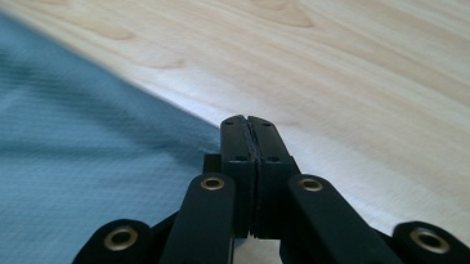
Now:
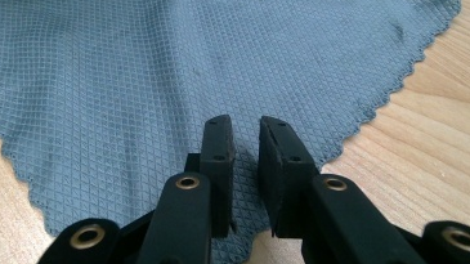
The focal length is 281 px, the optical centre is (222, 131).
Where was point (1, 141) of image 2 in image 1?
out of view
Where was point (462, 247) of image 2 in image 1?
on the gripper
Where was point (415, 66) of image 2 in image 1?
out of view
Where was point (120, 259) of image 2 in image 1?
on the gripper
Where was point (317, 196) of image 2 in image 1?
on the gripper
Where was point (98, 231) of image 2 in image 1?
on the gripper
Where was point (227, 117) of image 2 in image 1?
on the gripper
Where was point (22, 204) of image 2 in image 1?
out of view
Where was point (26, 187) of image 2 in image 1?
out of view
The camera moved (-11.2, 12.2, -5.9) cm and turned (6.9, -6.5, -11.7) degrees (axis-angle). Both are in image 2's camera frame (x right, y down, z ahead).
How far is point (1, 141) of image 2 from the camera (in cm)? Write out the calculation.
Match in image 1: out of view, so can't triangulate
Estimated depth: about 11.5 cm
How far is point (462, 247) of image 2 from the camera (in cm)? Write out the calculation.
Match in image 1: it moves with the camera, so can't triangulate
Estimated depth: about 5.3 cm
